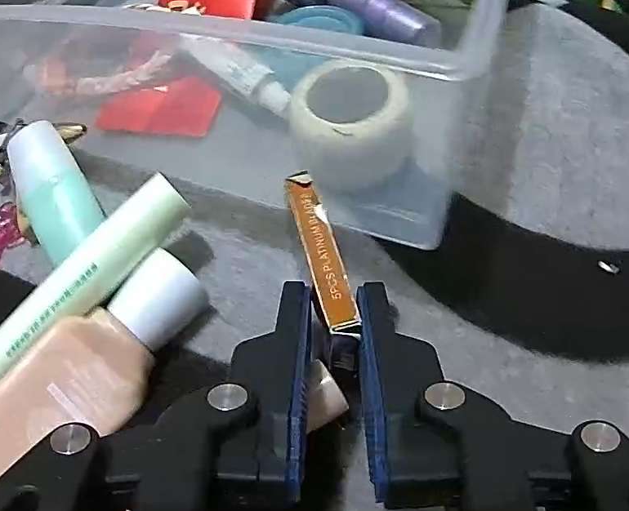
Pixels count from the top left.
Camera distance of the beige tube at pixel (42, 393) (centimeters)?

12.0 centimeters

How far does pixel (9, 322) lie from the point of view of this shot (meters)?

0.130 meters

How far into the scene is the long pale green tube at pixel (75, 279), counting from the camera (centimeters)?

13.0 centimeters

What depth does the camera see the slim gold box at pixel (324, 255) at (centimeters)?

12.8 centimeters

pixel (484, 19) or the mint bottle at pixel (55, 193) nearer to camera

pixel (484, 19)

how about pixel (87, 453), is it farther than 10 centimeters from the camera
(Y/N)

N

